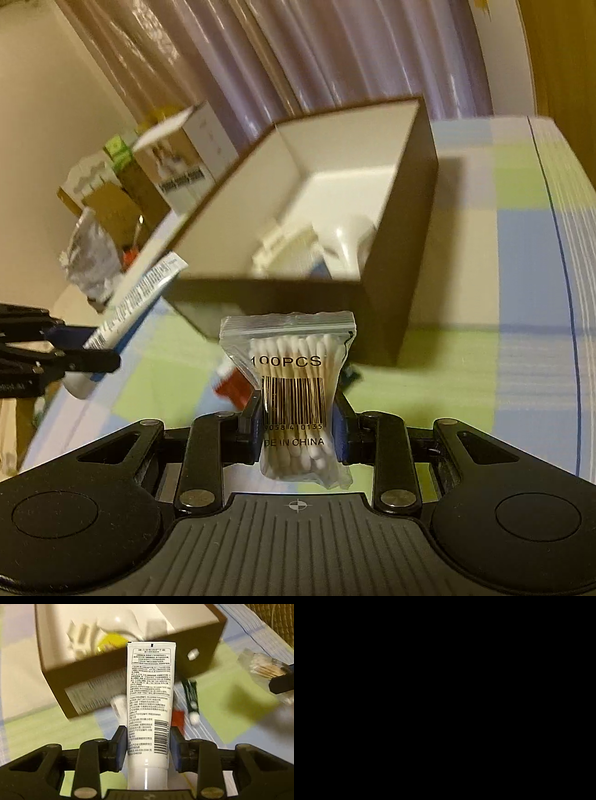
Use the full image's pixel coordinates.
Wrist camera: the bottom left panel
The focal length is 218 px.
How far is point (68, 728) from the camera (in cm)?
29.7
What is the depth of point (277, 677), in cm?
19.8
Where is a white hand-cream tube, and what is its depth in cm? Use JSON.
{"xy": [148, 696], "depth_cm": 13.7}
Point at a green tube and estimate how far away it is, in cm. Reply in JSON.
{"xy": [191, 701], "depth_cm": 33.4}
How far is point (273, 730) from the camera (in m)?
0.319
